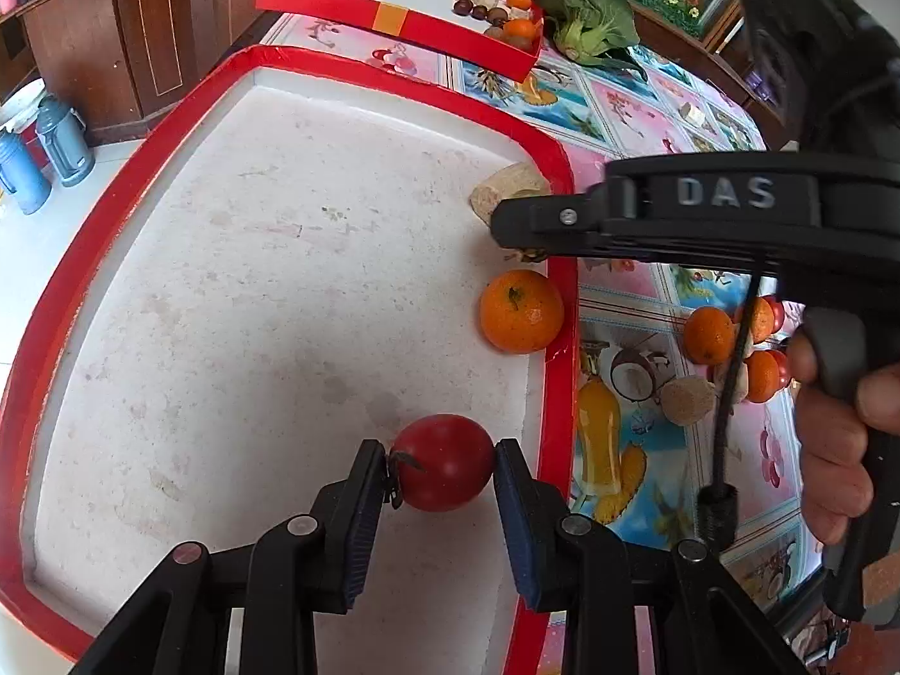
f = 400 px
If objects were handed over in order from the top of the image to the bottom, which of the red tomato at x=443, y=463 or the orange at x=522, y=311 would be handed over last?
The red tomato.
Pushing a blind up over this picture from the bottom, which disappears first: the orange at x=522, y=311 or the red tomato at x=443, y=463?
The red tomato.
